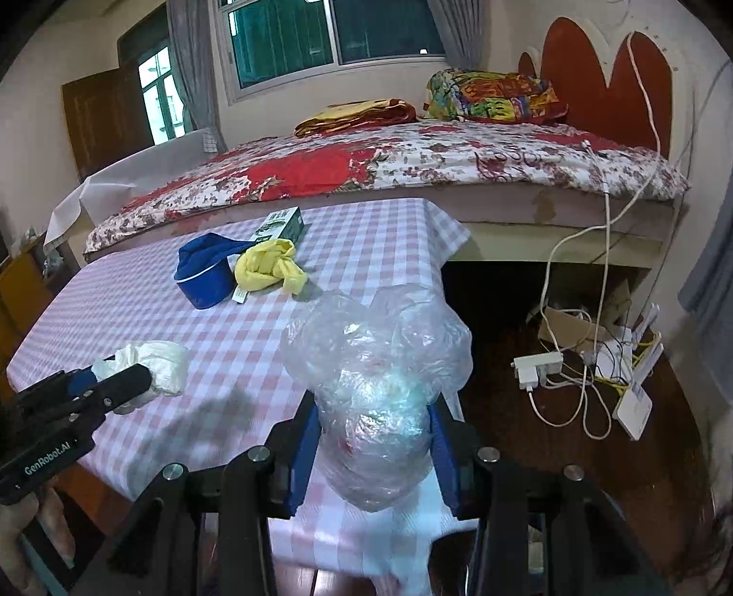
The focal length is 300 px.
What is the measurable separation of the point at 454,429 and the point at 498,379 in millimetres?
688

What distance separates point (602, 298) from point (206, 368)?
2.424 feet

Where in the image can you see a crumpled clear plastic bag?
[375,374]

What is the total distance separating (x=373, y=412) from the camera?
9.2 cm

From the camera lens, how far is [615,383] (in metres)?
0.55

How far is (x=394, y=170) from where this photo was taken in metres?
0.53

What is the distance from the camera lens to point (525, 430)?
0.55 m

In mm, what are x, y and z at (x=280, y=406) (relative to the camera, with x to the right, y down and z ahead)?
(-67, 82, 211)

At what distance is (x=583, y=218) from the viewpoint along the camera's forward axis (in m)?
0.51

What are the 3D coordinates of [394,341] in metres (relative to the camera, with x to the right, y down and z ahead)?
(0.010, 0.015, 0.103)

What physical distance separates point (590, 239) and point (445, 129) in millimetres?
572

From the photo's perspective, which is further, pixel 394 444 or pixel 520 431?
pixel 520 431

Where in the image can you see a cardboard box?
(564, 329)

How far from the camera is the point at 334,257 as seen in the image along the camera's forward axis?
0.38m

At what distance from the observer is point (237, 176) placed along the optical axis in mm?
630

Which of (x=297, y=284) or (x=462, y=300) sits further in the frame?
(x=462, y=300)

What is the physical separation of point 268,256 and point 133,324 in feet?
0.89

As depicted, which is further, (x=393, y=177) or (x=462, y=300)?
(x=462, y=300)

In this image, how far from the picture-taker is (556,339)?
68.5 cm
